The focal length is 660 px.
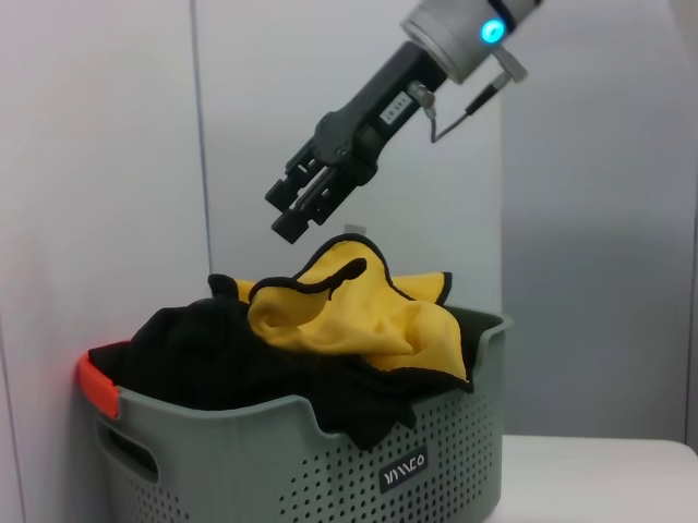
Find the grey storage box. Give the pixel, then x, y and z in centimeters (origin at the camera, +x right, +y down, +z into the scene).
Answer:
(328, 459), at (-1.0, 14.4, 49.1)

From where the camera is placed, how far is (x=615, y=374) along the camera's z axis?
151.7 centimetres

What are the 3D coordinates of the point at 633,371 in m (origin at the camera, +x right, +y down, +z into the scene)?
(0.657, 0.241, 1.514)

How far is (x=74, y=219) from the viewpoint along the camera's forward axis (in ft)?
1.940

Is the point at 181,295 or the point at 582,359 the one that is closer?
the point at 181,295

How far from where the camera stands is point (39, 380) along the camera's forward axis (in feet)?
1.769

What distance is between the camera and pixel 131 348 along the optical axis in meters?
0.555

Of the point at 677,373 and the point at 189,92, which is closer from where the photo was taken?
the point at 189,92

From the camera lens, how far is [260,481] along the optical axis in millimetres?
458

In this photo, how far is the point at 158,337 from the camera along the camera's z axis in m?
0.565

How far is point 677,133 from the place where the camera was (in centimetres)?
140.3

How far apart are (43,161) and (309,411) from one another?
30.2 centimetres

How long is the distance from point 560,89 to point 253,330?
41.95 inches

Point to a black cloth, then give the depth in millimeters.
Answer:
(197, 361), 531 millimeters

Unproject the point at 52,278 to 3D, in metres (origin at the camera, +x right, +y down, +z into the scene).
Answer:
(-0.241, 0.012, 0.560)

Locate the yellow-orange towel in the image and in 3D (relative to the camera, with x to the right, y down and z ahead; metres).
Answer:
(349, 316), at (0.007, 0.046, 0.584)

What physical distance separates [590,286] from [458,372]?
3.339ft

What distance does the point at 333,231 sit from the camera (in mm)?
877

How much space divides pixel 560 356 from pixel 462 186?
78.8 cm

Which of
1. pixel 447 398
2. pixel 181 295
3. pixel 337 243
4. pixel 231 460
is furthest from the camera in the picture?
pixel 181 295
